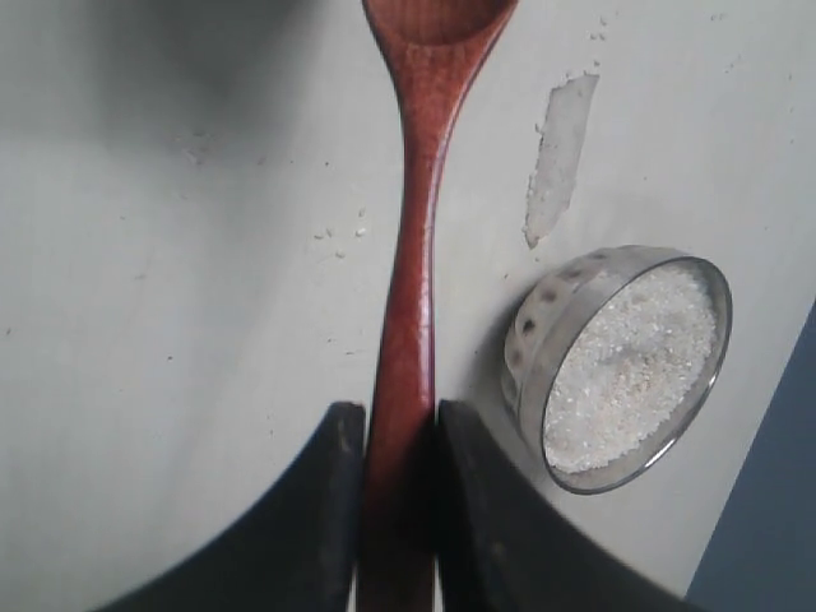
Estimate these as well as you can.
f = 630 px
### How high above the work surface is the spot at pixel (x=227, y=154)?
~0 in

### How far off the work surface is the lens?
~9 in

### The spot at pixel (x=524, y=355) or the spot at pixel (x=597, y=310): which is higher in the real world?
the spot at pixel (x=597, y=310)

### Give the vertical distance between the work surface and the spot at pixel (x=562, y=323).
~2 in

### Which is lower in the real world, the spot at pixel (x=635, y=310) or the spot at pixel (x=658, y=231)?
the spot at pixel (x=658, y=231)

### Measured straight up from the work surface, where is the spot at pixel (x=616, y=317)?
~2 in

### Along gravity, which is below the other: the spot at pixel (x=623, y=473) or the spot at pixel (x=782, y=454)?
the spot at pixel (x=782, y=454)

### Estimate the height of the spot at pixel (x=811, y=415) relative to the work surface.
~1 in

